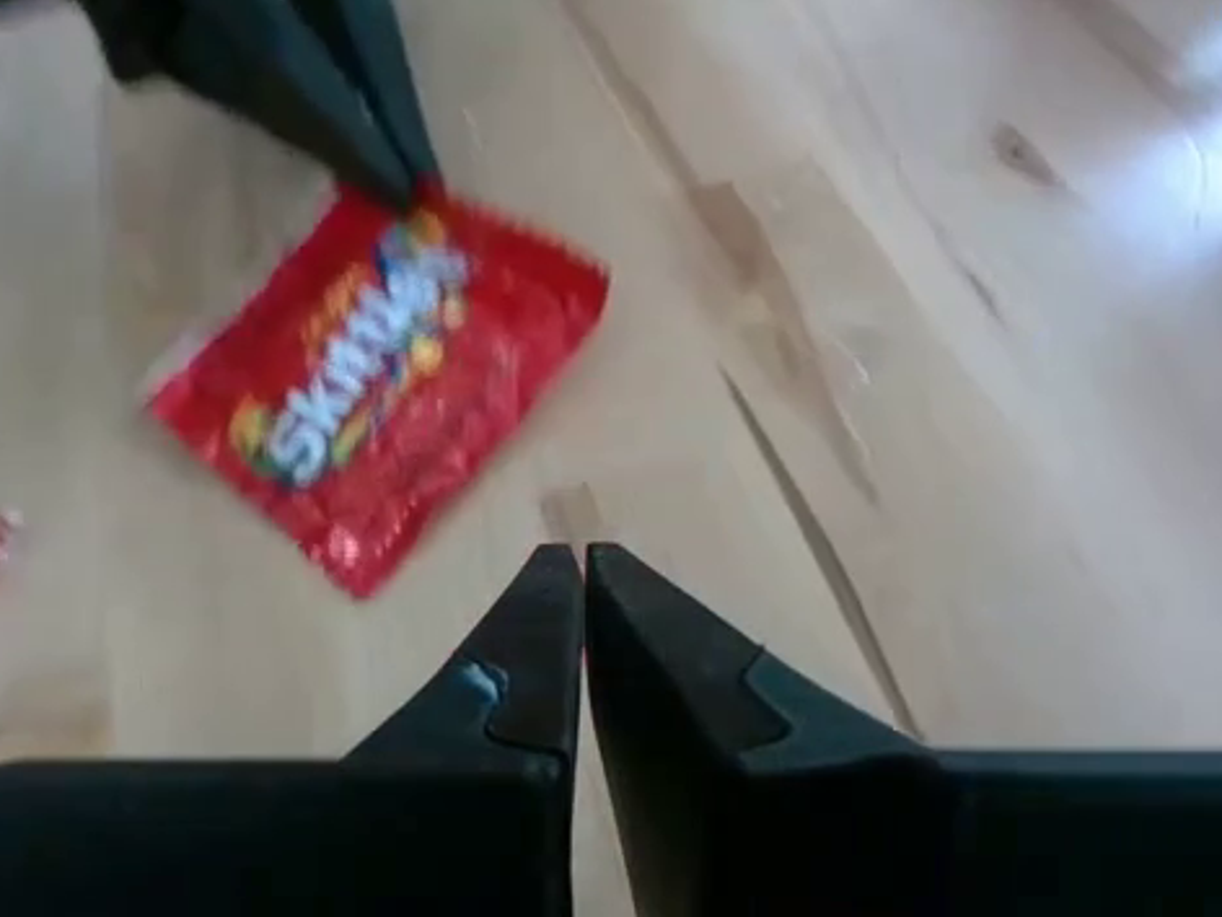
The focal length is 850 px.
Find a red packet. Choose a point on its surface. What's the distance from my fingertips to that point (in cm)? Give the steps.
Where the fingertips would meet: pixel (595, 591), depth ≈ 10.9 cm
Red packet: pixel (350, 400), depth ≈ 16.8 cm
Ahead = object depth - fingertip depth = 16.8 - 10.9 = 5.9 cm
Right of the fingertips ≈ -4.3 cm
Down from the fingertips ≈ -2.8 cm
Distance = √(ahead² + right² + down²) = √(5.9² + (-4.3)² + (-2.8)²) = 7.8 cm
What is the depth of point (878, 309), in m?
0.173
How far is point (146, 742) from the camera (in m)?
0.151
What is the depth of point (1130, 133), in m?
0.186
